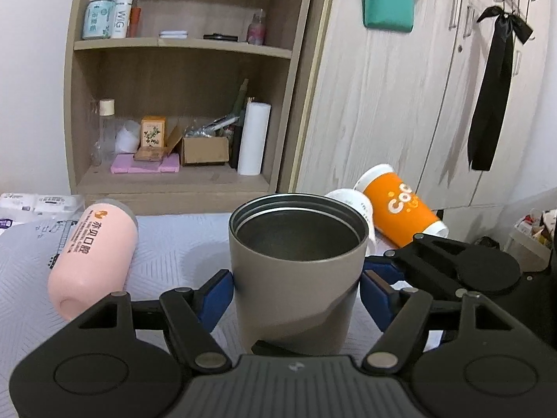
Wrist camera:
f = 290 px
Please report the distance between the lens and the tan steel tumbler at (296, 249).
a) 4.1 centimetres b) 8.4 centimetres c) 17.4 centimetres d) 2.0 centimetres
c
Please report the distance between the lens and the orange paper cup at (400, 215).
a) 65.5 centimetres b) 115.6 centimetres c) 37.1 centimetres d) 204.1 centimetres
c
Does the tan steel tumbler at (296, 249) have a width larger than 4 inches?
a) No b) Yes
a
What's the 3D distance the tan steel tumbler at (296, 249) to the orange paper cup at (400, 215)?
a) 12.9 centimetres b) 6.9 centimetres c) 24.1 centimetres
c
